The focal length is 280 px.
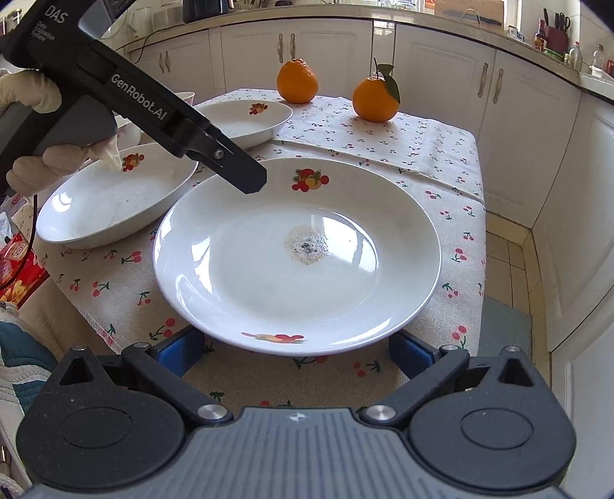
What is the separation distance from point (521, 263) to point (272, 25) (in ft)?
4.848

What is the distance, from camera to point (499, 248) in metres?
1.003

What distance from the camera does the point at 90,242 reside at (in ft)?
0.578

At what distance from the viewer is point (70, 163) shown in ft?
0.409

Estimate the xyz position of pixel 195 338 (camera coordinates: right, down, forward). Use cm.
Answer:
(-4.5, 3.3, 11.8)

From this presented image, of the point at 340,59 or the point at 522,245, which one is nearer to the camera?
the point at 340,59

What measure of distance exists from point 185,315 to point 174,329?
54mm

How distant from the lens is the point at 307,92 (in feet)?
1.561

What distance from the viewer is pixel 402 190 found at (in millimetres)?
202

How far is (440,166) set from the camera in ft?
1.061

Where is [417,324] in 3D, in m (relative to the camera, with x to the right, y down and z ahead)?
(0.073, 0.037, 0.160)

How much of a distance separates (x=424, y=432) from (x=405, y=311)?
0.085 metres

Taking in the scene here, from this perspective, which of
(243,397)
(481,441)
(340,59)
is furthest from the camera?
(340,59)

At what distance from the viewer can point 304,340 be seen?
0.141 m

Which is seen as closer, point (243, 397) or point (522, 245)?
point (243, 397)

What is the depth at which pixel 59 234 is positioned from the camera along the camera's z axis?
0.201 metres

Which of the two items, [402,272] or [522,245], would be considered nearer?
[402,272]

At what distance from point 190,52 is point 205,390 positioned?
1.681 metres

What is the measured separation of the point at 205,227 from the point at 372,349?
141 millimetres

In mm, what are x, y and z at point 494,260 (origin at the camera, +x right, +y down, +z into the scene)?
(796, -11, 953)

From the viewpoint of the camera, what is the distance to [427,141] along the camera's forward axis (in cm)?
37.2

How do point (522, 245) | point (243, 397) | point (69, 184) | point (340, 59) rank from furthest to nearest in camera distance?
point (522, 245), point (340, 59), point (69, 184), point (243, 397)

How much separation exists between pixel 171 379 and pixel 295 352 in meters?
0.047
